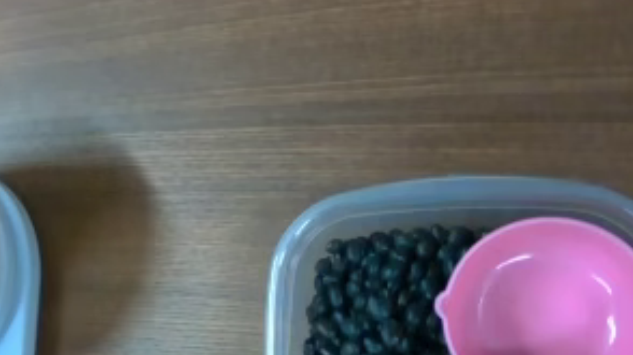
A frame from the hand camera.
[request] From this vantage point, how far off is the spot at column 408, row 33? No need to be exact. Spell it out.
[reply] three hundred ninety-nine millimetres
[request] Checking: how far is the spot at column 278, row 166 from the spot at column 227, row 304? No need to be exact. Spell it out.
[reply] eighty-three millimetres
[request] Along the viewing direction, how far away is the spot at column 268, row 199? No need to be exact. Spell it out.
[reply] three hundred ninety-seven millimetres
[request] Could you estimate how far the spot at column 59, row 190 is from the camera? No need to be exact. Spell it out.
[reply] four hundred thirty-six millimetres
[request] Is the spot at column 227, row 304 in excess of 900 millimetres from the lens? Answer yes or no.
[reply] no
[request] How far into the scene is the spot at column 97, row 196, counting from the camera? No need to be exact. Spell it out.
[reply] four hundred twenty-seven millimetres
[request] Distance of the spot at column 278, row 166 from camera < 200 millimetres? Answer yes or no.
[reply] no
